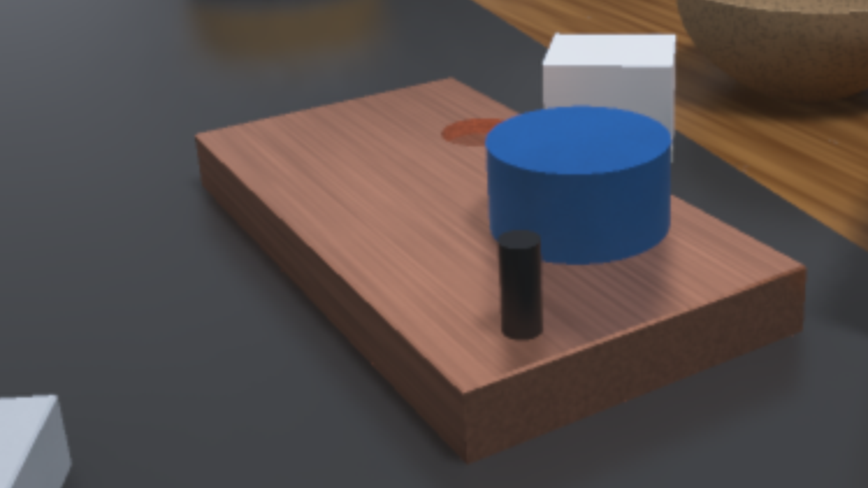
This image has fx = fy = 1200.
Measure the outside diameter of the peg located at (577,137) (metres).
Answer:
about 0.037 metres
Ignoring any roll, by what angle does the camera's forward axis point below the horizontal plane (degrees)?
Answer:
about 26°
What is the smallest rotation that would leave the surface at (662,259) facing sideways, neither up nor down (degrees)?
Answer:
about 89°
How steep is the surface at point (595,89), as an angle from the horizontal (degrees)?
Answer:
about 90°
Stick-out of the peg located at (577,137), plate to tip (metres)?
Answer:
about 0.019 metres
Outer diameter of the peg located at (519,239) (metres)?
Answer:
about 0.007 metres
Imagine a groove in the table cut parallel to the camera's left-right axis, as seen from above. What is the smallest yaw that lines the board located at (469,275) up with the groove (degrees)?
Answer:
about 62°
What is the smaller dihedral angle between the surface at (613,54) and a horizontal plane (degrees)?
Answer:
about 1°
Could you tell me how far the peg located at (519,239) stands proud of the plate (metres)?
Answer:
about 0.017 metres
